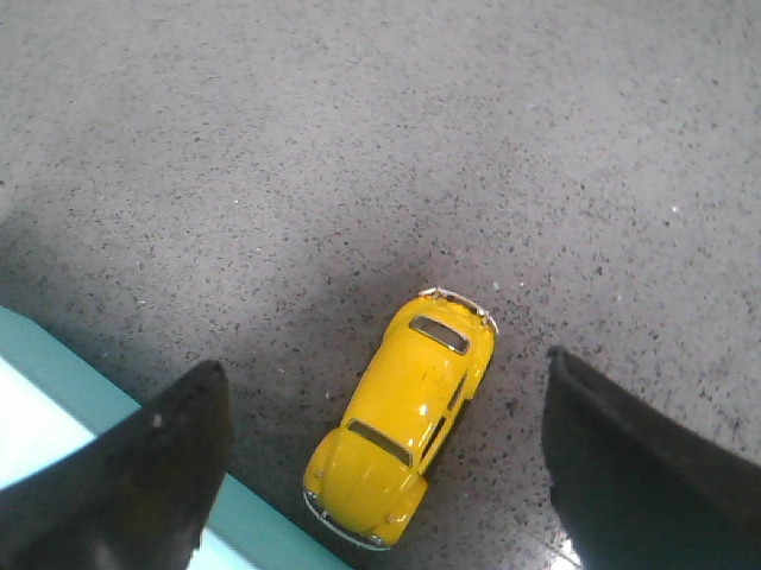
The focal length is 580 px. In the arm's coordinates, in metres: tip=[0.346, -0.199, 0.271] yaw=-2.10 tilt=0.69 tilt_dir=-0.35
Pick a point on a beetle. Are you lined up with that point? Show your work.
Beetle: at (404, 416)
Where the gripper would land if lowered vertically: (411, 441)
Offset right in the picture ≈ -0.003 m
Offset up in the picture ≈ 0.010 m
Picture right, in the arm's axes = (cos(yaw), sin(yaw)) = (cos(-2.10), sin(-2.10)) = (-0.505, -0.863)
Picture up, in the arm's axes = (-sin(yaw), cos(yaw)) = (0.863, -0.505)
Move = offset right * picture right + offset up * picture up = -0.003 * (-0.505, -0.863) + 0.010 * (0.863, -0.505) = (0.010, -0.002) m
Goal = tip + move = (0.346, -0.199) + (0.010, -0.002) = (0.356, -0.201) m
Length of the move = sqrt(0.010^2 + (-0.002)^2) = 0.010 m
Lined up (within 0.02 m)? 0.010 < 0.02, so yes
